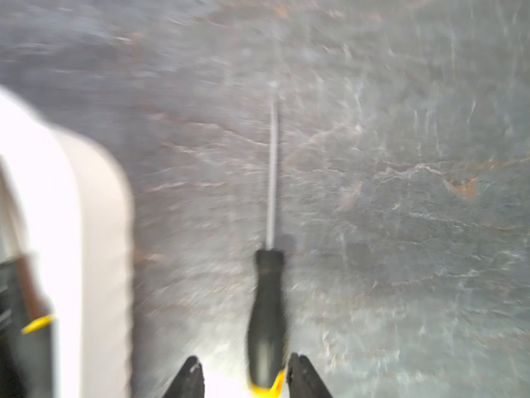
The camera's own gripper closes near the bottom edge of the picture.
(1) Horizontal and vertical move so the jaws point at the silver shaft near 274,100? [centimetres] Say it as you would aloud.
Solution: right by two centimetres and up by eight centimetres
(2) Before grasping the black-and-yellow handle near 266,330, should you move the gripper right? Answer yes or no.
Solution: yes
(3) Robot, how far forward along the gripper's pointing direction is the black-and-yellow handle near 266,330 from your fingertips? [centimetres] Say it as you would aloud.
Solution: five centimetres
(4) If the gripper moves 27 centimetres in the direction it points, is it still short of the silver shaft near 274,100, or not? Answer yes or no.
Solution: no
